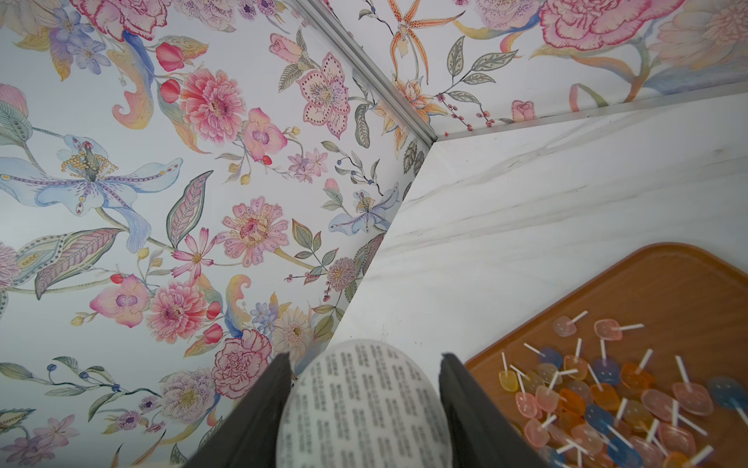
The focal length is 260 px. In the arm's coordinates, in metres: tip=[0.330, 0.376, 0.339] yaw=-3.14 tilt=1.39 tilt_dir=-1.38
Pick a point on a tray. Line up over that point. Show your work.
Tray: at (668, 291)
Where the gripper would land: (367, 373)
Gap right in the image: about 0.124 m
Gap up in the image: about 0.125 m
Image right, in the arm's axes = (cos(yaw), sin(yaw)) = (cos(-3.14), sin(-3.14)) = (-1.000, -0.002)
Image up, in the arm's axes = (-sin(yaw), cos(yaw)) = (0.002, -1.000)
Move = gap right * image right + gap up * image up = 0.124 * (-1.000, -0.002) + 0.125 * (0.002, -1.000) = (-0.124, -0.125) m
New position = tip + move = (0.330, 0.376) + (-0.124, -0.125) = (0.206, 0.251) m
Distance to move = sqrt((-0.124)^2 + (-0.125)^2) = 0.176 m
Lined up before the move (within 0.02 m)? 0.176 >= 0.02, so no
